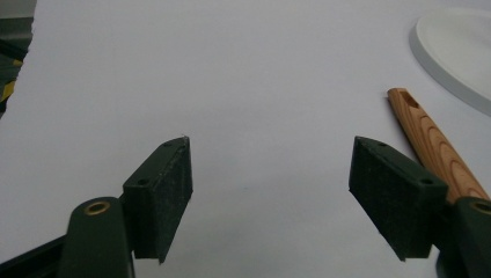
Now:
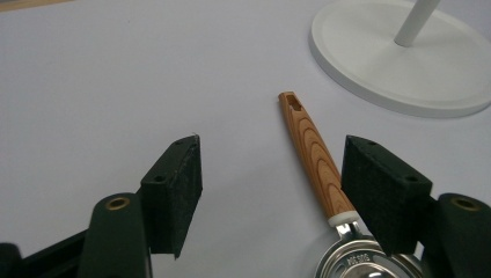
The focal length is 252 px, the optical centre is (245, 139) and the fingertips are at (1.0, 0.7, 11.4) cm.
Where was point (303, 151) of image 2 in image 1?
[429, 150]
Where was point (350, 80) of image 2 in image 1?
[465, 87]
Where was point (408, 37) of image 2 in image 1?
out of view
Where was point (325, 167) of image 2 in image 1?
[461, 170]
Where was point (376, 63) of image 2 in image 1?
[490, 74]
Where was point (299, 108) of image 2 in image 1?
[415, 105]
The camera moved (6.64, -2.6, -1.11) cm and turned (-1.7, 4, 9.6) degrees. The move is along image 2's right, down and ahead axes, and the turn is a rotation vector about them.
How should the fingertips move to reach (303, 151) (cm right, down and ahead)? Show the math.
In image 1: (429, 150)
Lens distortion: small
With the camera's turn undone = (429, 150) rotated by (1.7, -4, -9.6) degrees = (402, 114)
Parallax in x = 402 - 303 = 99 px
Pixels from centre = 402 - 245 = 157 px
Depth = (focal length * move right - pixels from centre * move ahead) / parallax = (252 * 6.64 - 157 * (-1.11)) / 99 = (1673.28 - (-174.27)) / 99 = 1847.55 / 99 = 18.7 cm
Right of the camera = (x - centre x) * depth / focal length = (303 - 245) * 18.7 / 252 = 4.3 cm
Down from the camera = (y - centre y) * depth / focal length = (151 - 139) * 18.7 / 252 = 0.9 cm
From the fingertips = (right, down, depth) - fingertips = (4.3, 0.9, 18.7) - (1.0, 0.7, 11.4) = (3.3, 0.2, 7.3) cm
Between the fingers? no
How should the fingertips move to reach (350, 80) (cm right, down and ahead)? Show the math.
In image 1: (465, 87)
Lens distortion: small
With the camera's turn undone = (465, 87) rotated by (1.7, -4, -9.6) degrees = (426, 49)
Parallax in x = 426 - 350 = 76 px
Pixels from centre = 426 - 245 = 181 px
Depth = (focal length * move right - pixels from centre * move ahead) / parallax = (252 * 6.64 - 181 * (-1.11)) / 76 = (1673.28 - (-200.91)) / 76 = 1874.19 / 76 = 24.7 cm
Right of the camera = (x - centre x) * depth / focal length = (350 - 245) * 24.7 / 252 = 10.3 cm
Down from the camera = (y - centre y) * depth / focal length = (80 - 139) * 24.7 / 252 = -5.8 cm
From the fingertips = (right, down, depth) - fingertips = (10.3, -5.8, 24.7) - (1.0, 0.7, 11.4) = (9.3, -6.5, 13.3) cm
Between the fingers? no
